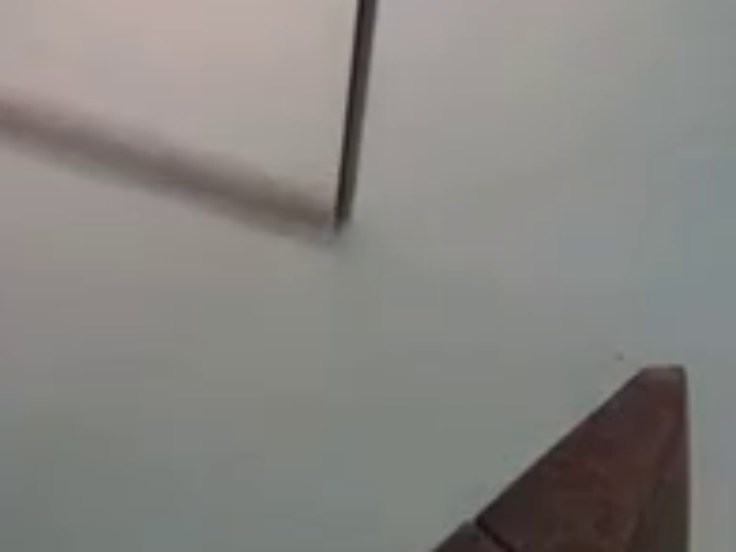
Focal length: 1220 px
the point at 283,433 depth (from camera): 29 cm.
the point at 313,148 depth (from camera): 38 cm.
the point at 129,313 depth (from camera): 32 cm.
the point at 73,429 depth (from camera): 29 cm.
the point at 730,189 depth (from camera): 39 cm.
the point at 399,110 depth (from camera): 41 cm.
